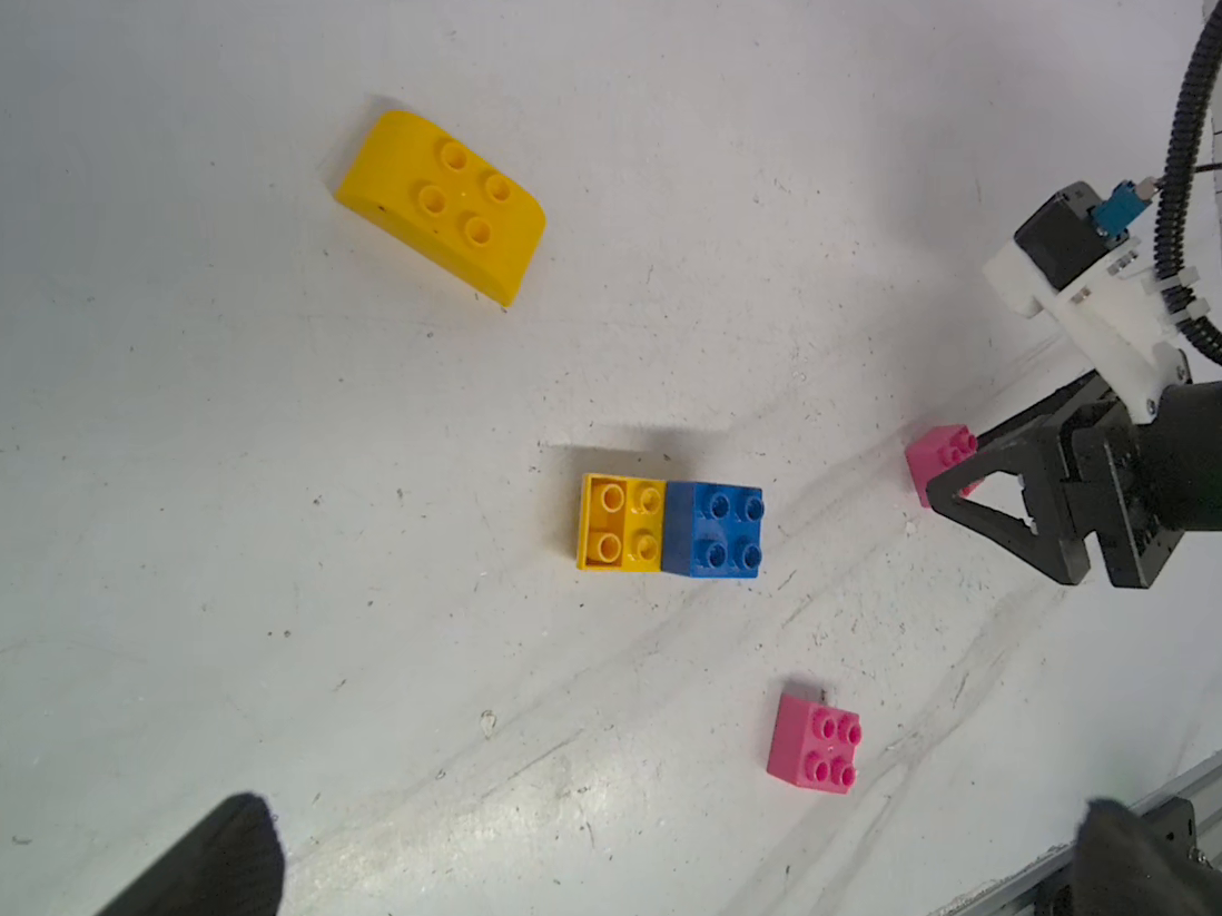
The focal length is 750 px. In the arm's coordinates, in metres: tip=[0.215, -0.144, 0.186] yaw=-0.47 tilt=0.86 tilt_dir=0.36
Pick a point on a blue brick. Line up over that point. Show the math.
Blue brick: at (716, 515)
Spot straight below the gripper: (338, 645)
Offset right in the image ≈ 0.114 m
Offset up in the image ≈ 0.036 m
Image right, in the arm's axes = (cos(yaw), sin(yaw)) = (cos(-0.47), sin(-0.47)) = (0.892, -0.453)
Image up, in the arm's axes = (-sin(yaw), cos(yaw)) = (0.453, 0.892)
Move = offset right · image right + offset up · image up = 0.114 · (0.892, -0.453) + 0.036 · (0.453, 0.892) = (0.118, -0.020) m
Goal = tip + move = (0.215, -0.144) + (0.118, -0.020) = (0.333, -0.164) m
Length of the move = √(0.118² + (-0.020)²) = 0.120 m
Lined up to begin with (within 0.02 m)? 0.120 ≥ 0.02, so no
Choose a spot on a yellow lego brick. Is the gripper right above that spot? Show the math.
Yellow lego brick: at (449, 205)
Spot straight below the gripper: (338, 645)
Offset right in the image ≈ 0.020 m
Offset up in the image ≈ 0.128 m
Image right, in the arm's axes = (cos(yaw), sin(yaw)) = (cos(-0.47), sin(-0.47)) = (0.892, -0.453)
Image up, in the arm's axes = (-sin(yaw), cos(yaw)) = (0.453, 0.892)
Move = offset right · image right + offset up · image up = 0.020 · (0.892, -0.453) + 0.128 · (0.453, 0.892) = (0.076, 0.105) m
Goal = tip + move = (0.215, -0.144) + (0.076, 0.105) = (0.291, -0.039) m
Length of the move = √(0.076² + 0.105²) = 0.130 m
Lined up (within 0.02 m)? 0.130 ≥ 0.02, so no
